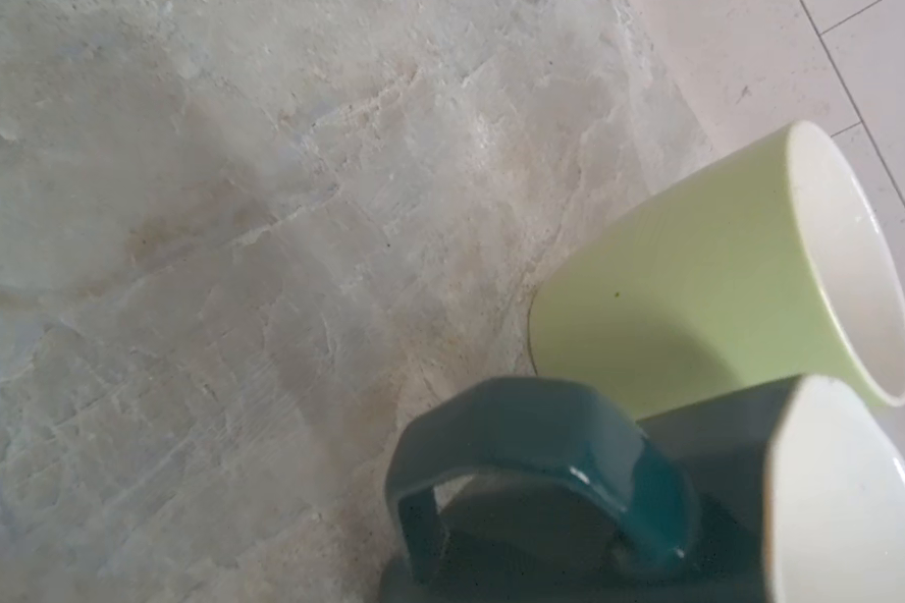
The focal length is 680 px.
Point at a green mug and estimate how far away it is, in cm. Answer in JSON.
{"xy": [733, 288], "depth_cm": 18.9}
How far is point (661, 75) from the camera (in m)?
0.40
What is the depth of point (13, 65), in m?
0.16
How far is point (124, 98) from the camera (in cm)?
17.4
